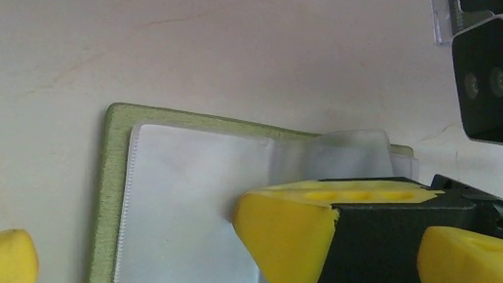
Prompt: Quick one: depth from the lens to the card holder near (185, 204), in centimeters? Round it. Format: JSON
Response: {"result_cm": 14}

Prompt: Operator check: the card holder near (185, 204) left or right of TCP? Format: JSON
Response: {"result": "left"}

